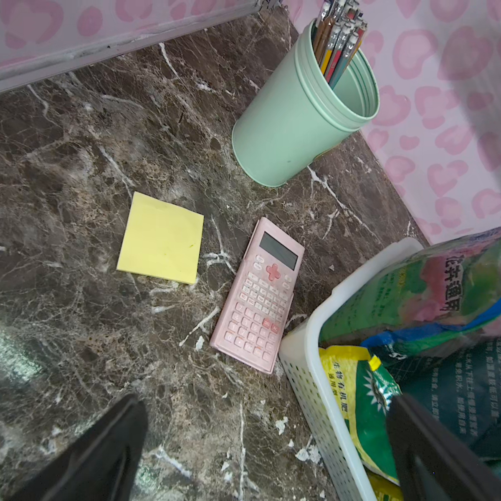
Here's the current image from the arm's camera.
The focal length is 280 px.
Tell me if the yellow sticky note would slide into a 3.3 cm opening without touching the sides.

nope

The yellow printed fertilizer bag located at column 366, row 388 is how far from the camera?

approx. 24.2 cm

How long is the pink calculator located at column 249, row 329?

approx. 15.8 cm

